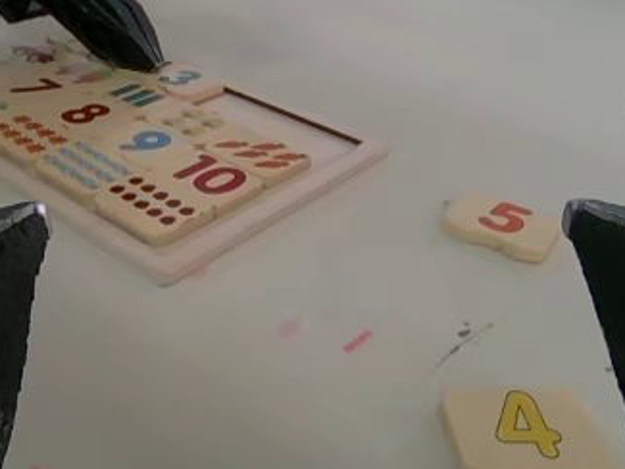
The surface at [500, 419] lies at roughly 191 mm from the camera.
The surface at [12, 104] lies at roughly 308 mm from the camera.
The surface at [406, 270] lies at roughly 244 mm from the camera.
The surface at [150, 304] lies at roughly 216 mm from the camera.
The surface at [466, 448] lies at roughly 182 mm from the camera.
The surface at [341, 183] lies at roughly 285 mm from the camera.
